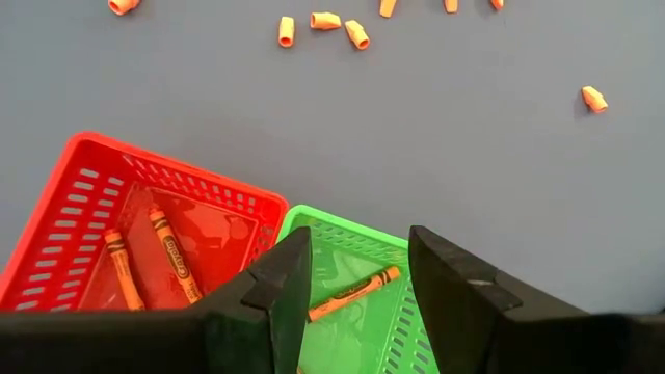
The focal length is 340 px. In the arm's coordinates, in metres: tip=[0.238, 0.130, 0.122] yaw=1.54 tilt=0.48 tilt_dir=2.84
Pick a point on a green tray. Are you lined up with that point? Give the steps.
Green tray: pixel (344, 260)
Going straight down, the gripper lands at: (329, 232)
Gap right in the image ~ 0.018 m
Gap up in the image ~ -0.021 m
Image right, in the arm's axes = (cos(yaw), sin(yaw)) = (cos(1.54), sin(1.54)) = (0.031, 1.000)
Image up, in the arm's axes = (-sin(yaw), cos(yaw)) = (-1.000, 0.031)
Move = gap right * image right + gap up * image up = 0.018 * (0.031, 1.000) + (-0.021) * (-1.000, 0.031) = (0.022, 0.017) m
New position = tip + move = (0.238, 0.130) + (0.022, 0.017) = (0.260, 0.147) m
Length of the move = sqrt(0.022**2 + 0.017**2) = 0.028 m
Lined up (within 0.02 m)? 0.028 >= 0.02, so no
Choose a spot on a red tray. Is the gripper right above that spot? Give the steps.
Red tray: pixel (213, 231)
Going straight down, the gripper lands at: (329, 232)
Gap right in the image ~ -0.071 m
Gap up in the image ~ -0.001 m
Image right, in the arm's axes = (cos(yaw), sin(yaw)) = (cos(1.54), sin(1.54)) = (0.031, 1.000)
Image up, in the arm's axes = (-sin(yaw), cos(yaw)) = (-1.000, 0.031)
Move = gap right * image right + gap up * image up = -0.071 * (0.031, 1.000) + (-0.001) * (-1.000, 0.031) = (-0.001, -0.071) m
New position = tip + move = (0.238, 0.130) + (-0.001, -0.071) = (0.237, 0.059) m
Length of the move = sqrt((-0.001)**2 + (-0.071)**2) = 0.071 m
Lined up (within 0.02 m)? 0.071 >= 0.02, so no
